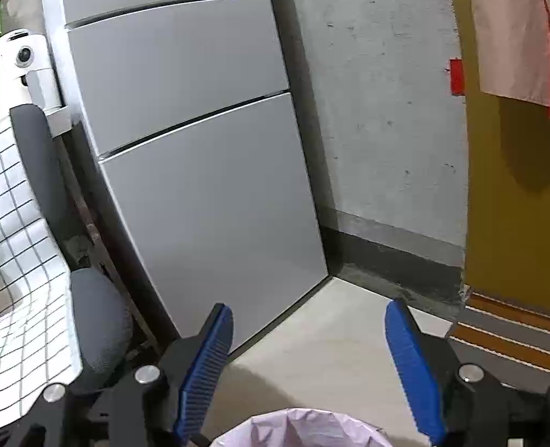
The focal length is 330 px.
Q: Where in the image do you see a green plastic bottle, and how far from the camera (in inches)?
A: Not in this picture
Q: Measured from the camera, is the grey fridge at (190, 135) farther than the point at (435, 300)? Answer yes or no.
A: No
Q: I want to know how far the point at (219, 424) is from the camera. Give it in inches. Roughly is fine.
A: 27
